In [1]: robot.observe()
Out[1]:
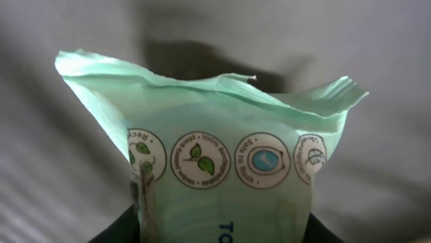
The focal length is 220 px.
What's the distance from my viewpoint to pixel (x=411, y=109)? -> about 0.100 m
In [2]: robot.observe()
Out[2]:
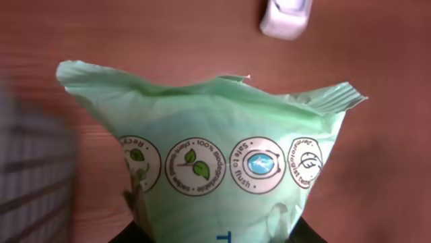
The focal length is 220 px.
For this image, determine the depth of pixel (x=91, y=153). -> about 0.426 m
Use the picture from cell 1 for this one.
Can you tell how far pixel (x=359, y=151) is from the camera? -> about 0.110 m
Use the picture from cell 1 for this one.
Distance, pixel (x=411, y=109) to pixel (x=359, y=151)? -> about 0.029 m
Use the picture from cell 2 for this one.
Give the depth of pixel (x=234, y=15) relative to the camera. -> about 0.522 m
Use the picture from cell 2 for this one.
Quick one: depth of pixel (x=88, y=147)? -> about 0.426 m
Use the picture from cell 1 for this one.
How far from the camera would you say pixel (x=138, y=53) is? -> about 0.094 m
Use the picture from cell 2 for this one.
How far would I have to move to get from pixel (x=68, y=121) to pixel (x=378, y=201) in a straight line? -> about 0.745 m
